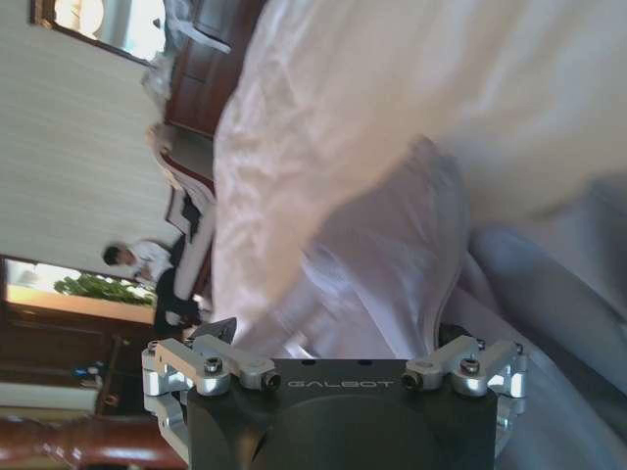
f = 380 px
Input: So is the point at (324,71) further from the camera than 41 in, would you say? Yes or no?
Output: no
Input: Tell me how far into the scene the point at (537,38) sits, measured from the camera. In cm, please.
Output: roughly 24.2 cm
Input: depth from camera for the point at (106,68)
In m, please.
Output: roughly 3.044 m
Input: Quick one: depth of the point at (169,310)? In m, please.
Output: roughly 3.619 m
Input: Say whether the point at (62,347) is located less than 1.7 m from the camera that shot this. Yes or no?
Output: no
